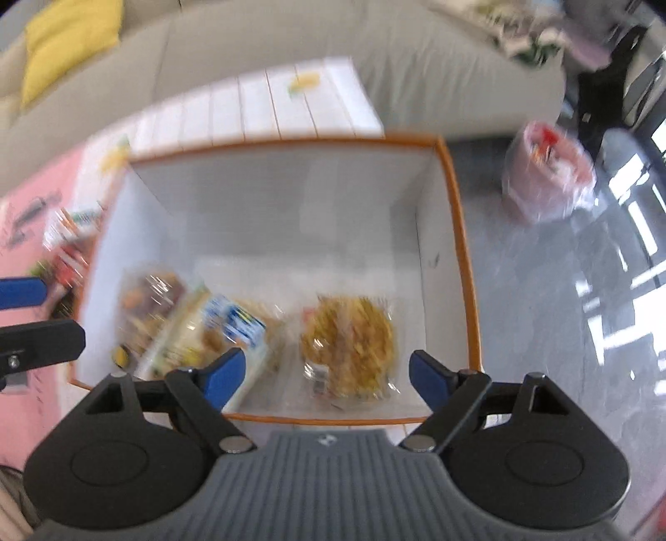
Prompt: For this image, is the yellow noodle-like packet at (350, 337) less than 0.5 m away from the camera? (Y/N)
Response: Y.

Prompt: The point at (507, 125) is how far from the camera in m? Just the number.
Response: 0.651

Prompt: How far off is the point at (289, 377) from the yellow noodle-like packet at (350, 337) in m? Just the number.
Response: 0.071

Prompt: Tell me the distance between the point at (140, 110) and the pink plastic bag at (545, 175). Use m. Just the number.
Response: 0.857

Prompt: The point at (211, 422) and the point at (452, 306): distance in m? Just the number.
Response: 0.196

